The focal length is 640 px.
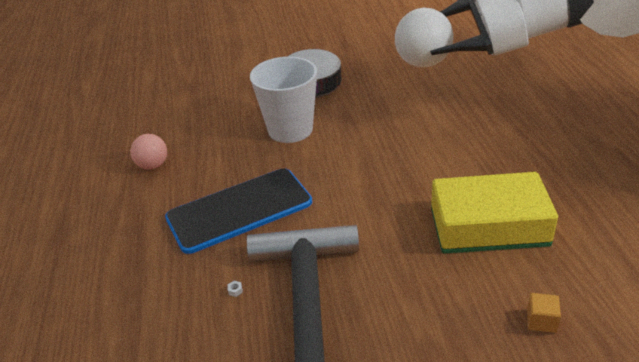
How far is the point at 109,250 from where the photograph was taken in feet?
2.21

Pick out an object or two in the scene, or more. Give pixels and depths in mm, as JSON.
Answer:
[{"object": "phone", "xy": [236, 210], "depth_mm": 695}, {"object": "nut", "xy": [233, 286], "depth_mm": 615}, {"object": "ball", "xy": [423, 37], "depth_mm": 702}, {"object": "sponge", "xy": [493, 213], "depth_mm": 614}]

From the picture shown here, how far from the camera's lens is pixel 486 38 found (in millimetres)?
679

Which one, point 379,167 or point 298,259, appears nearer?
point 298,259

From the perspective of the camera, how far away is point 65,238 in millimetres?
692

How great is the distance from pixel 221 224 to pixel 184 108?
0.26 meters

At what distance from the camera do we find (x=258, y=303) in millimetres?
600

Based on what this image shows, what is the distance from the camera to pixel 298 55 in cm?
90.6

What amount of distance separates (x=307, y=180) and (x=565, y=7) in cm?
33.6

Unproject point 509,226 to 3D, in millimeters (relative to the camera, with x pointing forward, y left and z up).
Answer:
(610, -182, -44)

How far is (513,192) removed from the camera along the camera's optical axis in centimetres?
63.5

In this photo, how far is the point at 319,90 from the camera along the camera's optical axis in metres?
0.87

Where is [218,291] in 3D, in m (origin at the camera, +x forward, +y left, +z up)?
(0.616, 0.098, -0.107)

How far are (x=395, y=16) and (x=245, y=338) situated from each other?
26.45 inches

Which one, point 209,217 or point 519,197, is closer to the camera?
point 519,197

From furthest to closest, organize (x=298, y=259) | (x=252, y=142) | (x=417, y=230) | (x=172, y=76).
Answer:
(x=172, y=76) > (x=252, y=142) > (x=417, y=230) > (x=298, y=259)

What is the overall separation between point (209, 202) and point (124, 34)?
0.51 m

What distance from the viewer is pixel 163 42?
3.447 ft
